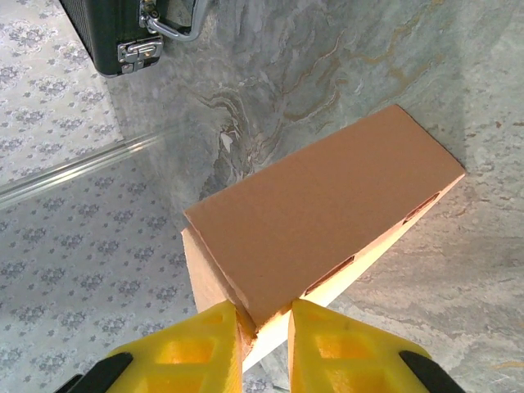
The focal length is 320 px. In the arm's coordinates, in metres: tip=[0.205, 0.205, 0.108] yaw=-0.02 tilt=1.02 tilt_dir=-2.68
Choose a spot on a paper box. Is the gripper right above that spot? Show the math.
Paper box: at (293, 232)
Where the gripper would land: (334, 269)
Gap right in the image ~ -0.012 m
Gap up in the image ~ 0.014 m
Image right, in the arm's axes = (cos(yaw), sin(yaw)) = (cos(-0.02), sin(-0.02)) = (1.000, -0.020)
Image up, in the arm's axes = (-sin(yaw), cos(yaw)) = (0.020, 1.000)
Move = gap right * image right + gap up * image up = -0.012 * (1.000, -0.020) + 0.014 * (0.020, 1.000) = (-0.012, 0.014) m
Goal = tip + move = (0.205, 0.205) + (-0.012, 0.014) = (0.193, 0.219) m
Distance to move = sqrt((-0.012)**2 + 0.014**2) = 0.018 m
Lined up (within 0.02 m)? 0.018 < 0.02, so yes
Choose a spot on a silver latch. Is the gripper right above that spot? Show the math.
Silver latch: at (133, 53)
Where the gripper would land: (334, 269)
Gap right in the image ~ -0.262 m
Gap up in the image ~ -0.028 m (measured parallel to the ground, though from here the point appears above the landing spot)
Image right, in the arm's axes = (cos(yaw), sin(yaw)) = (cos(-0.02), sin(-0.02)) = (1.000, -0.020)
Image up, in the arm's axes = (-sin(yaw), cos(yaw)) = (0.020, 1.000)
Move = gap right * image right + gap up * image up = -0.262 * (1.000, -0.020) + (-0.028) * (0.020, 1.000) = (-0.263, -0.023) m
Goal = tip + move = (0.205, 0.205) + (-0.263, -0.023) = (-0.058, 0.182) m
Distance to move = sqrt((-0.263)**2 + (-0.023)**2) = 0.264 m
Lined up (within 0.02 m)? 0.264 >= 0.02, so no
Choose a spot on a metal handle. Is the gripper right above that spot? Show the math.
Metal handle: at (150, 16)
Where the gripper would land: (334, 269)
Gap right in the image ~ -0.226 m
Gap up in the image ~ 0.008 m
Image right, in the arm's axes = (cos(yaw), sin(yaw)) = (cos(-0.02), sin(-0.02)) = (1.000, -0.020)
Image up, in the arm's axes = (-sin(yaw), cos(yaw)) = (0.020, 1.000)
Move = gap right * image right + gap up * image up = -0.226 * (1.000, -0.020) + 0.008 * (0.020, 1.000) = (-0.226, 0.013) m
Goal = tip + move = (0.205, 0.205) + (-0.226, 0.013) = (-0.021, 0.218) m
Distance to move = sqrt((-0.226)**2 + 0.013**2) = 0.226 m
Lined up (within 0.02 m)? 0.226 >= 0.02, so no
